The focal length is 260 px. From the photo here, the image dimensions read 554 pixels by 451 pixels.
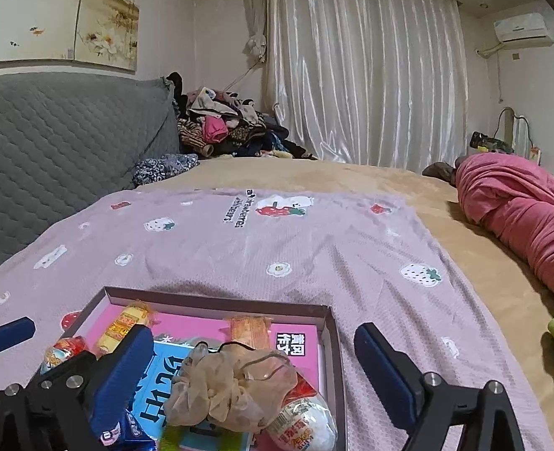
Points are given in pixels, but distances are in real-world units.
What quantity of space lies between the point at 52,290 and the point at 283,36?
2608 millimetres

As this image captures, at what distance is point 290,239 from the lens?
469mm

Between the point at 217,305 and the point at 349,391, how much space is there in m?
0.180

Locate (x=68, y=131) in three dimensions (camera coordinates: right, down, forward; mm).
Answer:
(-739, -372, 657)

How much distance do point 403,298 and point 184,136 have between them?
5.181ft

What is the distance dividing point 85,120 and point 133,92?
447 mm

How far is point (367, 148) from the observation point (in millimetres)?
2334

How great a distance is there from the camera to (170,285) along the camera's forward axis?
332 millimetres

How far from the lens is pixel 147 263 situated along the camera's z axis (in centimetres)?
38.7

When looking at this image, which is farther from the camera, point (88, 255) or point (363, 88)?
point (363, 88)

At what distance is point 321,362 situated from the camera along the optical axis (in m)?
0.233

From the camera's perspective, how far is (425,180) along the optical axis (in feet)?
3.885

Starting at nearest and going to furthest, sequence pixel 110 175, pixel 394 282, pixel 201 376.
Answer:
pixel 201 376 < pixel 394 282 < pixel 110 175

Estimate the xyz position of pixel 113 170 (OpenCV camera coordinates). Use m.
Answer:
(-0.686, -0.256, 0.917)

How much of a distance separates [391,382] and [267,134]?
1.858 m

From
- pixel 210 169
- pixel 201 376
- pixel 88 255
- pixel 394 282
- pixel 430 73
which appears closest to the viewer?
pixel 201 376

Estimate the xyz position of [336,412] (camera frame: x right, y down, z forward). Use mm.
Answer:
(54, 154, 170)

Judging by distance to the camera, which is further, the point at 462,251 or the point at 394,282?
the point at 462,251

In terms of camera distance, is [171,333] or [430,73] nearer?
[171,333]

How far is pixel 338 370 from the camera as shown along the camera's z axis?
0.203 meters

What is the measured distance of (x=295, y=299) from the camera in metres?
0.317

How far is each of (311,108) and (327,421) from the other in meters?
2.393

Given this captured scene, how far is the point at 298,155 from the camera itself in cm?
205.2
